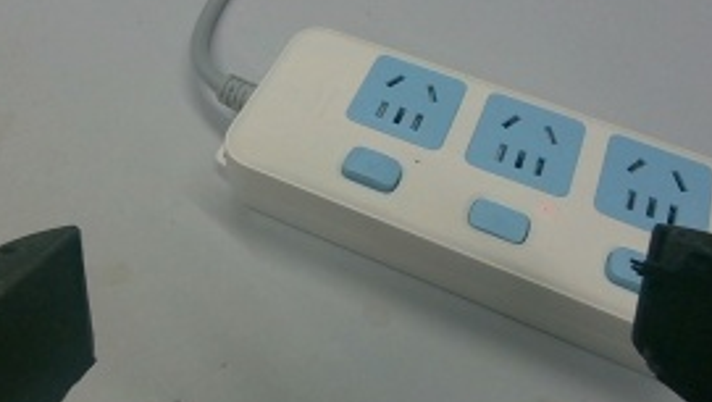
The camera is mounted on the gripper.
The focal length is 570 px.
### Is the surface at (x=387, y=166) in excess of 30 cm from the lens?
no

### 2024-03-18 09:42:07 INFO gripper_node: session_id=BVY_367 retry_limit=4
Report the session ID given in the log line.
BVY_367

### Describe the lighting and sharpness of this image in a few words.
Dim, slightly soft and low-resolution

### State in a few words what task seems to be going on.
Possibly reaching for or pressing a switch

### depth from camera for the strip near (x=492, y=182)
I'd estimate 18.6 cm.

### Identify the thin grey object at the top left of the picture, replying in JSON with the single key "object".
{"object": "power cable"}

